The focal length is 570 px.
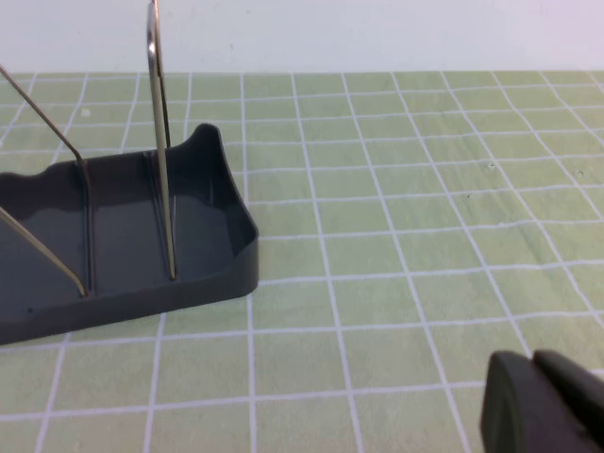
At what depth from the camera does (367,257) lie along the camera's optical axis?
1.427 ft

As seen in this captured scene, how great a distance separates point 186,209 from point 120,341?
0.141m

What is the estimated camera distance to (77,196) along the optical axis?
0.478 metres

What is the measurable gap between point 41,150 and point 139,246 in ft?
0.557

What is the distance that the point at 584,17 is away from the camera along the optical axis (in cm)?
67.0

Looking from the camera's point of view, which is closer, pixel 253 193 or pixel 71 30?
pixel 253 193

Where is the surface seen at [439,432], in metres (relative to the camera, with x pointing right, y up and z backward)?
(0.079, -0.110, -0.327)

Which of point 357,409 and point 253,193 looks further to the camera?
point 253,193

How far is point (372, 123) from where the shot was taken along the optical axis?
586mm

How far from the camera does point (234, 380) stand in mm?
349

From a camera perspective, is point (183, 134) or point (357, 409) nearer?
point (357, 409)

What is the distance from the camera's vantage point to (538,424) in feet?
0.287

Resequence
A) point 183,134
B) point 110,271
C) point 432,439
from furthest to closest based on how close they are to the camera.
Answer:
point 183,134 > point 110,271 > point 432,439

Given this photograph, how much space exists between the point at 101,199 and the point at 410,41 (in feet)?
1.307

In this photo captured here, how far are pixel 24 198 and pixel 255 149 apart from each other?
20.2cm

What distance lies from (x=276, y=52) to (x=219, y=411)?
1.478ft

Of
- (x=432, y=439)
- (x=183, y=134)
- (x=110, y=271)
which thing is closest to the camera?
(x=432, y=439)

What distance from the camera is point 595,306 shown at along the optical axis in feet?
1.329

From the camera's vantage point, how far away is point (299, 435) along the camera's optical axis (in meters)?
0.323

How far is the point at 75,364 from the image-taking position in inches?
14.01

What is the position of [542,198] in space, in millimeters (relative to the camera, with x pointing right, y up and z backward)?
(210, 35, -500)

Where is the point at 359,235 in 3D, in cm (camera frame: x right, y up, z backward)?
(4.7, 0.3, -45.4)

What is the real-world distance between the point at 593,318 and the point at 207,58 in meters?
0.476
